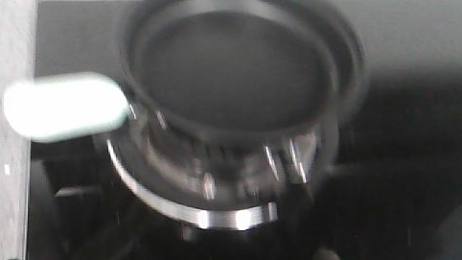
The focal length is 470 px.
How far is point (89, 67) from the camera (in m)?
0.409
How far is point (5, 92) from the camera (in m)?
0.393
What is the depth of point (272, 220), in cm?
33.9
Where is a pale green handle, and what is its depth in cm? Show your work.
Location: (62, 107)
Endpoints: (5, 117), (124, 97)
Span in pixels = √((124 - 5)² + (117 - 97)²) = 121 px
Physical span ≈ 6.6 cm
Distance from the camera = focal length · physical span / span in pixels = 470 · 6.6 / 121 = 25.6 cm
